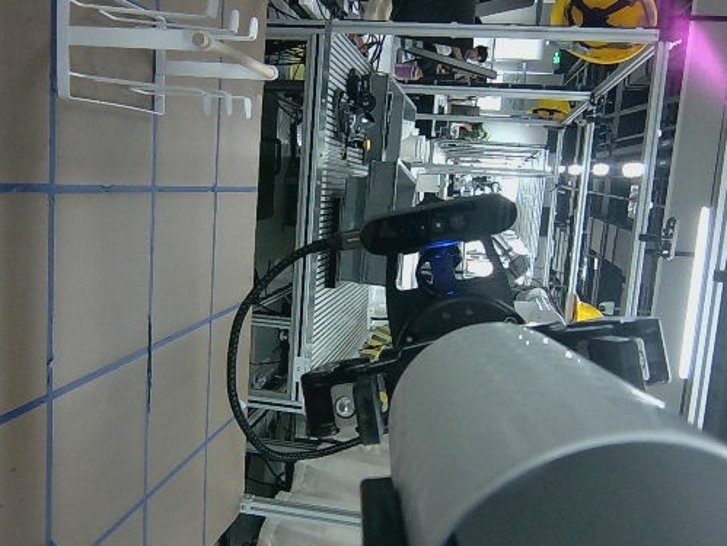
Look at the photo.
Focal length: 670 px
Prompt: For this photo, is pixel column 464, row 517 or pixel column 413, row 315 closer to the camera?
Response: Pixel column 464, row 517

Prompt: Estimate the camera's range to pixel column 225, row 472. No need to be exact.
Response: Approximately 55in

Prompt: What is the distance between the camera and pixel column 603, row 517? No need to be exact.
Response: Approximately 6in

Prompt: Determine whether pixel column 411, row 382 is located at a distance greater than 5in from the camera.
Response: Yes

Prompt: Need depth of pixel column 123, row 57 from the camera. No need to be exact.
Response: Approximately 34in

Prompt: What's the depth of pixel column 47, row 329 in this frame? No need to be exact.
Response: Approximately 30in

